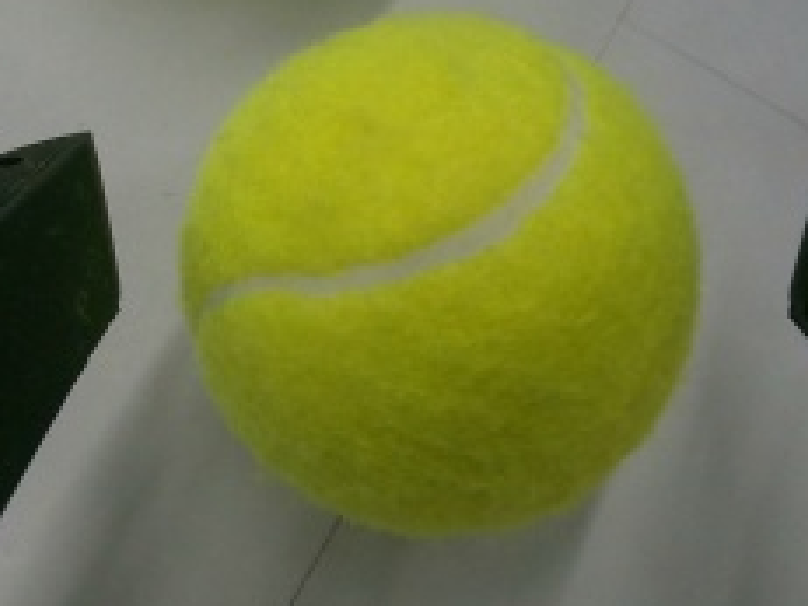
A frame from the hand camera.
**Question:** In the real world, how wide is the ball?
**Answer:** 0.059 m.

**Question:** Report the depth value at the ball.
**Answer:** 0.072 m.

